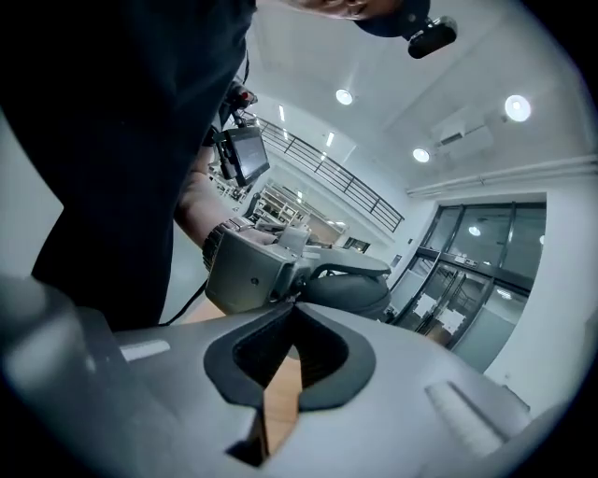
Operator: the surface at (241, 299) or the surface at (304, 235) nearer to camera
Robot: surface at (241, 299)
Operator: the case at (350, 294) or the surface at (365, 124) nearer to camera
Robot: case at (350, 294)
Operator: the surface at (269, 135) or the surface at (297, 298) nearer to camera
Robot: surface at (297, 298)
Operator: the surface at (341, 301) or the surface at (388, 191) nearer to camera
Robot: surface at (341, 301)
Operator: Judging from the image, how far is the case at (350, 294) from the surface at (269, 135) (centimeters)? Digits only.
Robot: 548.2
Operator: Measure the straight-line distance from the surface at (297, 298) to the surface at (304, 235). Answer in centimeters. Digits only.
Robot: 6.5
